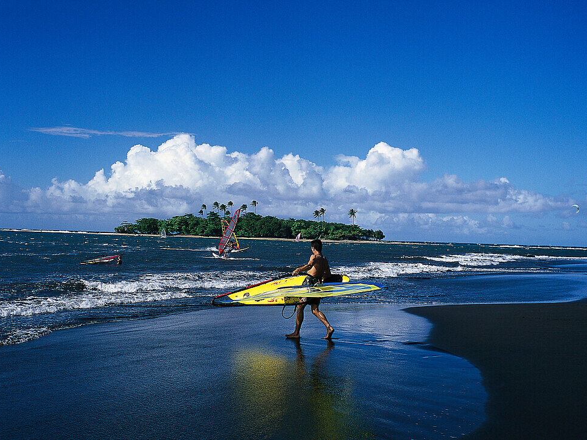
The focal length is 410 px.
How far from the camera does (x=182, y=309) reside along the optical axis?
497 inches

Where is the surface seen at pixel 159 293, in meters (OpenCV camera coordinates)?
(-5.32, 2.93, 16.13)

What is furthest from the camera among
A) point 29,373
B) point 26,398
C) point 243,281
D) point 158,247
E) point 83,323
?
point 158,247

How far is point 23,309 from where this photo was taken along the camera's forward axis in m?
11.4

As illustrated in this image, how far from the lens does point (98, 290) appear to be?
17.1 metres

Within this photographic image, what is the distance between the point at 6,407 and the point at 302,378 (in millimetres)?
3602

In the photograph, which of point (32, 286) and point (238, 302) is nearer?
point (238, 302)

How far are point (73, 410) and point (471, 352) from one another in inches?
252

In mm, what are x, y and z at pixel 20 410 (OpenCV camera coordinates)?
(-3092, 2162, 4584)

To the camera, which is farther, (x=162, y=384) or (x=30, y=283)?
(x=30, y=283)

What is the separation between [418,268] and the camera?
33.9 metres

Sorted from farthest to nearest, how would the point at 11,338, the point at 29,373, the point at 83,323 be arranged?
the point at 83,323, the point at 11,338, the point at 29,373

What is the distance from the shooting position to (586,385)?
545 centimetres

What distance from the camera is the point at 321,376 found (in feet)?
19.1

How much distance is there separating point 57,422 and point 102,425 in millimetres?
526

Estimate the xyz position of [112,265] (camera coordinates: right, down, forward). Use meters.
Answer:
(-13.93, 3.55, 31.23)

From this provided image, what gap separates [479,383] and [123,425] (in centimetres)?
455

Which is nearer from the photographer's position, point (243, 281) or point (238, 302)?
point (238, 302)

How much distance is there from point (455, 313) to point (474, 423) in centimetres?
802

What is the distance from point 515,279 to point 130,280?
21211 millimetres

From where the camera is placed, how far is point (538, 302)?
47.0ft

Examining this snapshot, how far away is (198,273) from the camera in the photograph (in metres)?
26.0

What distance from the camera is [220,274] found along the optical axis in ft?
82.5
